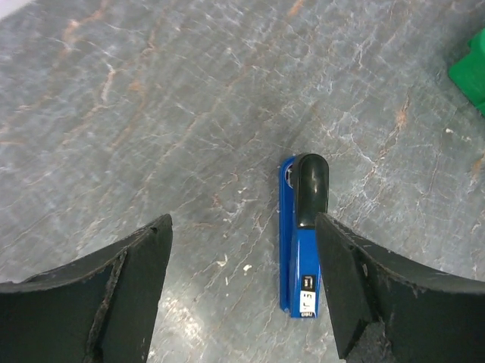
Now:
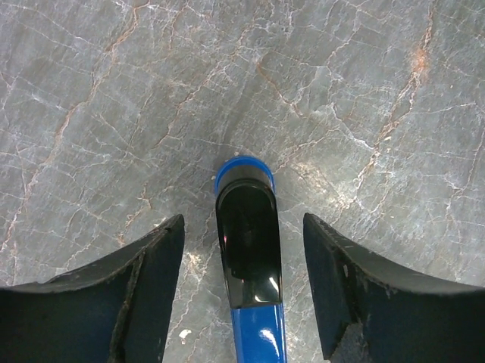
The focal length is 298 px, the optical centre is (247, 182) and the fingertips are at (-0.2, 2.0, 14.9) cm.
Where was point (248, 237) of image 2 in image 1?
[314, 189]
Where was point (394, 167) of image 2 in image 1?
[386, 175]
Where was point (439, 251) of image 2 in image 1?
[412, 231]
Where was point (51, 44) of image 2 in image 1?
[195, 78]
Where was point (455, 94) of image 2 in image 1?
[421, 138]
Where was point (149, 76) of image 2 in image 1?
[248, 103]
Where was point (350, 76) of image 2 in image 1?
[362, 119]
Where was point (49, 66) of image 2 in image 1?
[190, 90]
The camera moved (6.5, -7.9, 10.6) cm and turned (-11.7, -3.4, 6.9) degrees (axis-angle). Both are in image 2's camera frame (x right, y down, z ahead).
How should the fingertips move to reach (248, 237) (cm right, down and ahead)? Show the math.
Same point in image 1: (314, 189)
Lens distortion: small
Corrected for the turn = (314, 189) rotated by (11.7, 3.4, -6.9) degrees = (331, 118)
Parallax in y = 118 - 237 = -119 px
Pixels from centre = 118 - 182 = -64 px
Depth = (focal length × move down - pixels from centre × move ahead) / parallax = (298 × (-7.9) - (-64) × 10.6) / (-119) = (-2354.2 - (-678.4)) / (-119) = -1675.8 / (-119) = 14.1 cm
Right of the camera = (x - centre x) × depth / focal length = (248 - 247) × 14.1 / 298 = 0.0 cm
Down from the camera = (y - centre y) × depth / focal length = (237 - 182) × 14.1 / 298 = 2.6 cm
Offset = (right, down, depth) - fingertips = (0.0, 2.6, 14.1) - (-0.2, 2.0, 14.9) = (0.2, 0.6, -0.8) cm
Would closing now pinch that exact spot? yes
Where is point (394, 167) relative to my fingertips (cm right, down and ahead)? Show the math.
Same point in image 1: (386, 175)
Lens distortion: small
Corrected for the turn = (386, 175) rotated by (11.7, 3.4, -6.9) degrees = (407, 93)
Parallax in y = 93 - 167 = -74 px
Pixels from centre = 93 - 182 = -89 px
Depth = (focal length × move down - pixels from centre × move ahead) / parallax = (298 × (-7.9) - (-89) × 10.6) / (-74) = (-2354.2 - (-943.4)) / (-74) = -1410.8 / (-74) = 19.1 cm
Right of the camera = (x - centre x) × depth / focal length = (394 - 247) × 19.1 / 298 = 9.4 cm
Down from the camera = (y - centre y) × depth / focal length = (167 - 182) × 19.1 / 298 = -1.0 cm
Offset = (right, down, depth) - fingertips = (9.4, -1.0, 19.1) - (-0.2, 2.0, 14.9) = (9.6, -3.0, 4.2) cm
Would closing now pinch that exact spot? no
